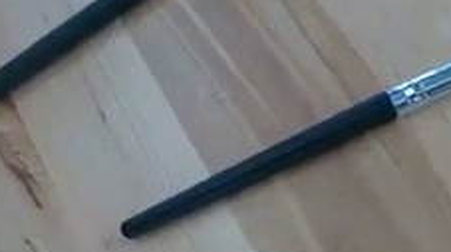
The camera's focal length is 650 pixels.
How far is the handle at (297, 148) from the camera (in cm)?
18.0
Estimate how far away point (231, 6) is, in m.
0.19
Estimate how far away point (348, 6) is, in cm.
18.2
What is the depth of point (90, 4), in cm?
20.5
